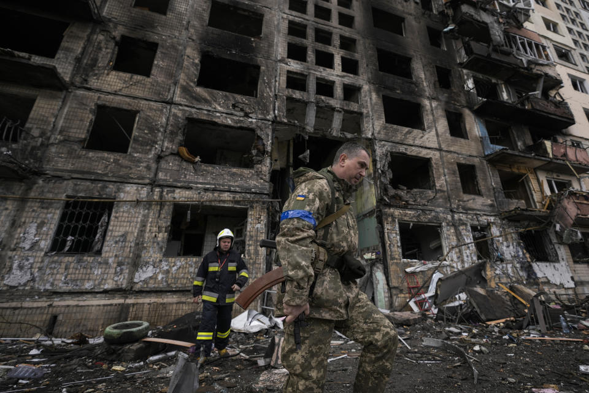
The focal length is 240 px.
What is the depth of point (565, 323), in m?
5.344
